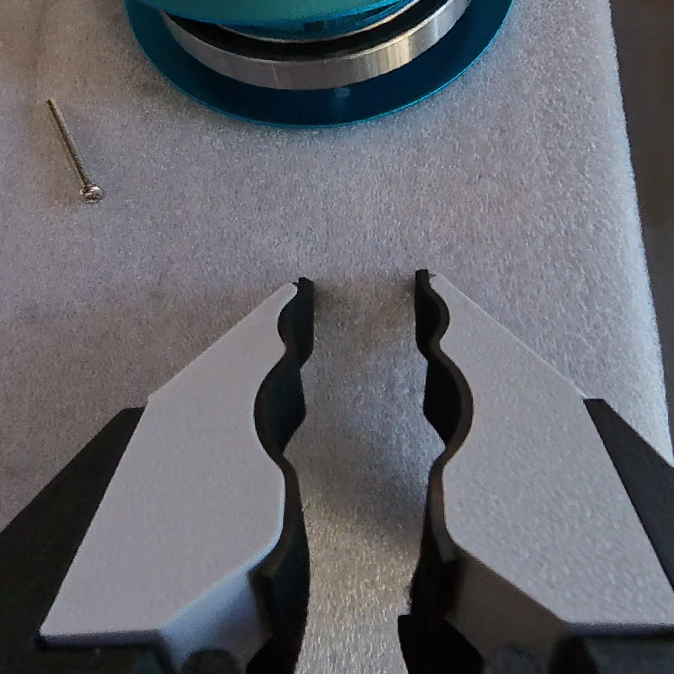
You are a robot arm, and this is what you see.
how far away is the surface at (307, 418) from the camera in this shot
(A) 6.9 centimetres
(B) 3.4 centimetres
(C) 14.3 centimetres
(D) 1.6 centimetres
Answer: C
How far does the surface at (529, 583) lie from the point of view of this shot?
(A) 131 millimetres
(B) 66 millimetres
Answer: B
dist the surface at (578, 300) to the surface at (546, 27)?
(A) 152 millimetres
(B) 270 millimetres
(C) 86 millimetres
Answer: C
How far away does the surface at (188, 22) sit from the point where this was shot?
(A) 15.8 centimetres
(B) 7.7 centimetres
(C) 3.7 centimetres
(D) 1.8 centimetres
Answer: A
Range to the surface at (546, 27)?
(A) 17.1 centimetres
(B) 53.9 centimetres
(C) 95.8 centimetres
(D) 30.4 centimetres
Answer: A
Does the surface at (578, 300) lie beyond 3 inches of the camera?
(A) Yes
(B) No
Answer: A
